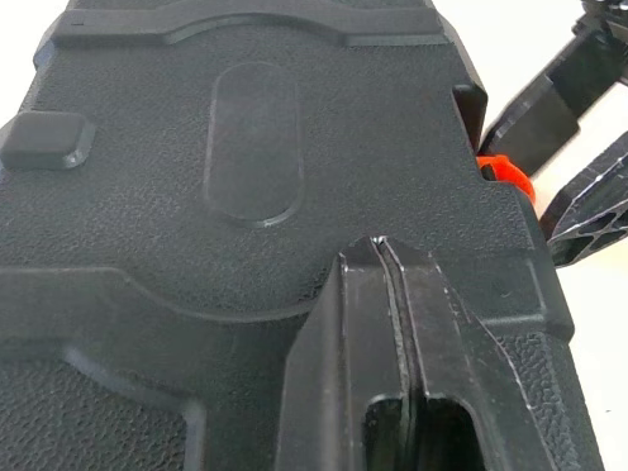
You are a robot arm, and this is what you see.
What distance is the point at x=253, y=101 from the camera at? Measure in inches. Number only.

5.1

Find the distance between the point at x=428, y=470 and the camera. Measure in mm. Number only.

60

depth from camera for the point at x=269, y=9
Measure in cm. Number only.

15.2

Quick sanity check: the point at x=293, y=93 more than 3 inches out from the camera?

yes

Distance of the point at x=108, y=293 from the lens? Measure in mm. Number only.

102

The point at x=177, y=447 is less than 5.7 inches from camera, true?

yes

